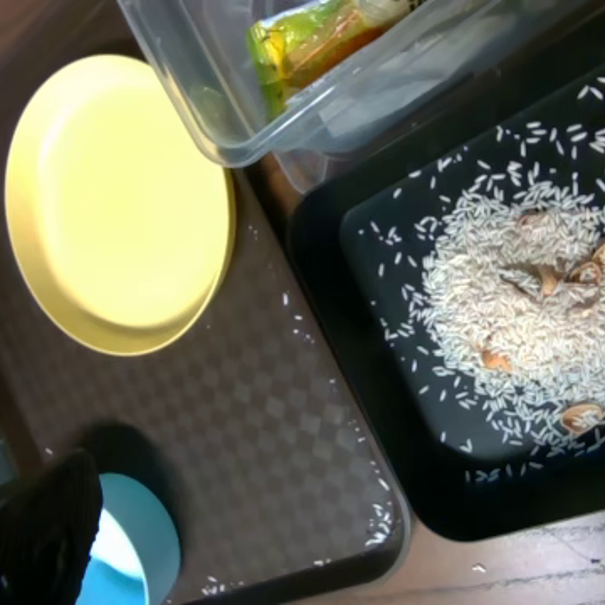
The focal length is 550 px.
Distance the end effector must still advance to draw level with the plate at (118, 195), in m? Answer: That'd be 0.280 m.
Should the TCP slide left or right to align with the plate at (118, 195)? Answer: The answer is left.
